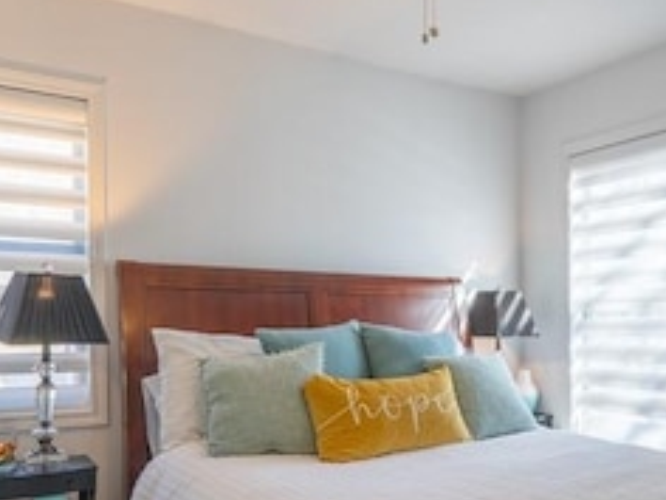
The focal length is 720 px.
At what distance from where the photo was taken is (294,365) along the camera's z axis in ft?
9.06

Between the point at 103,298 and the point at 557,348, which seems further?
the point at 557,348

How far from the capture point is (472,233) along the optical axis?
4183 millimetres

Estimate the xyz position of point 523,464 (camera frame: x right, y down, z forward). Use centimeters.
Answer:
(61, 68, 215)

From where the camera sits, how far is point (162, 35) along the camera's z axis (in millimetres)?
3492

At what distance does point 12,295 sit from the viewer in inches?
111

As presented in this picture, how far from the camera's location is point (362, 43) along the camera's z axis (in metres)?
3.68

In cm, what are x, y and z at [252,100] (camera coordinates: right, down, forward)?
(-33, -69, 365)

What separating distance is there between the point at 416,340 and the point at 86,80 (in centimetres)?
173

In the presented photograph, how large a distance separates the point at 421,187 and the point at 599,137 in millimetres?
1009

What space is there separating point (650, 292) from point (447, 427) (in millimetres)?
1484

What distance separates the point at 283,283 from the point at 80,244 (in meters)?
0.85

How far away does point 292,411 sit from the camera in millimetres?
2623

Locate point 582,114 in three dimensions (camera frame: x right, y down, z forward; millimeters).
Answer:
(1401, -752, 3892)

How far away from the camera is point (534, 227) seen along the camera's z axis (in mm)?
4211

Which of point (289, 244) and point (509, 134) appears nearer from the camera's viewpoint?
point (289, 244)

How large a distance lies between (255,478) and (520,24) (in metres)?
2.32

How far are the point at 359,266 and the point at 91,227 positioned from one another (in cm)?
126

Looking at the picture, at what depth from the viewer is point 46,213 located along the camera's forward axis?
3.26m

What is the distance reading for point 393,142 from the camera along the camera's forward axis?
3.99 meters

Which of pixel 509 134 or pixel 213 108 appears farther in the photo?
pixel 509 134
